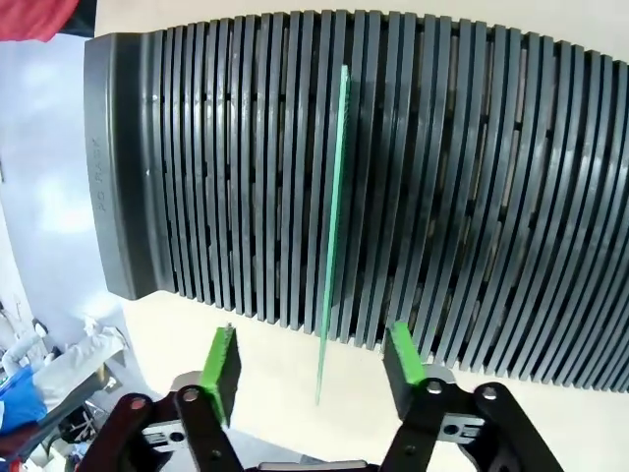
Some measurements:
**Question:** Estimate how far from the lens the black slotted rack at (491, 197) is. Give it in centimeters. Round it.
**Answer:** 15 cm

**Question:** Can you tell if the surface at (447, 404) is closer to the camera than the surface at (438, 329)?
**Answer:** yes

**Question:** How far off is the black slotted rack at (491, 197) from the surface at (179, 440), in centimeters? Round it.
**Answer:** 16 cm

